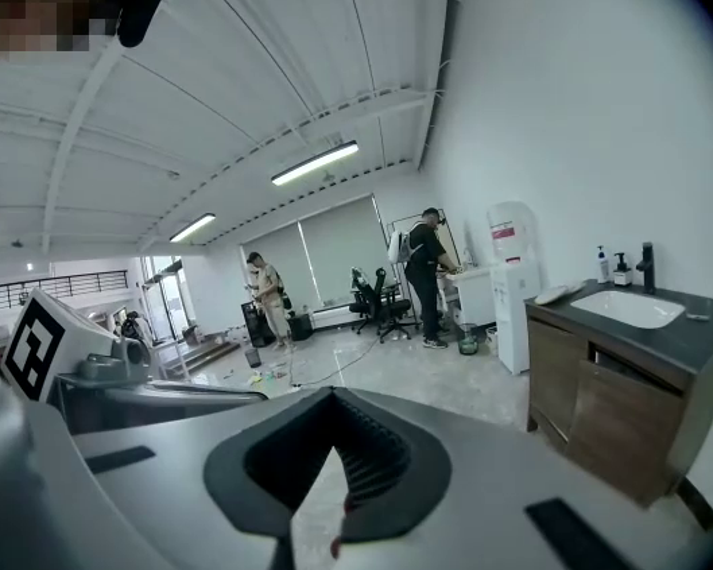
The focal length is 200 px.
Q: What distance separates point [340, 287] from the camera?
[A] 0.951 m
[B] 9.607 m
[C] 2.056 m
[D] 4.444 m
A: D
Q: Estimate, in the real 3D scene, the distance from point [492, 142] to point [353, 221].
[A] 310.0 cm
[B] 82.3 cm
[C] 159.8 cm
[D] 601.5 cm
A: A
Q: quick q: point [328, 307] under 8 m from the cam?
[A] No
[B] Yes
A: B
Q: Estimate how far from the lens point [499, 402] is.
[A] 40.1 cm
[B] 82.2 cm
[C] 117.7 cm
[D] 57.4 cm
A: C
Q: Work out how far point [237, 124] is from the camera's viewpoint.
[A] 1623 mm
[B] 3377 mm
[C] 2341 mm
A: A
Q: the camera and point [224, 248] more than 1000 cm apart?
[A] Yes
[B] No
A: B
